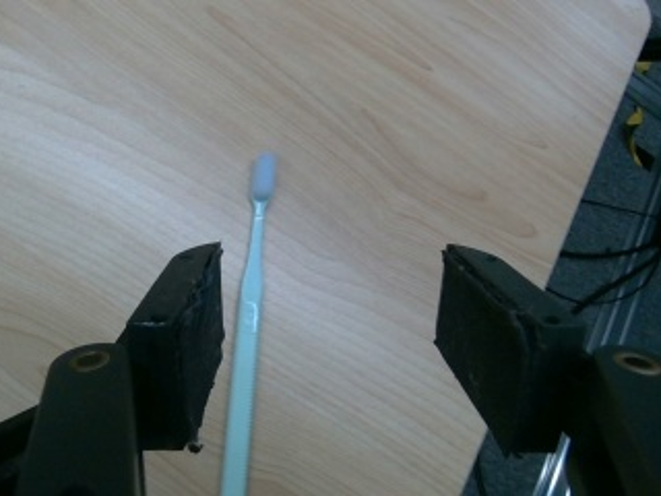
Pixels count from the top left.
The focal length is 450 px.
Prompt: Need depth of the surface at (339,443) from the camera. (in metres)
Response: Its depth is about 0.245 m.

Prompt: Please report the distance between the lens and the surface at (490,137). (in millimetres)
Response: 317 mm from the camera.

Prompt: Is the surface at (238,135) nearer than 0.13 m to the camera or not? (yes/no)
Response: No.

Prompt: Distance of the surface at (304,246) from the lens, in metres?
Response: Its depth is about 0.262 m.

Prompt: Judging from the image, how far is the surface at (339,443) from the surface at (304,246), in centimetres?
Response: 11.0 cm

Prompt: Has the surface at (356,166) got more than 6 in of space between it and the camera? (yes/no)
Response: Yes.

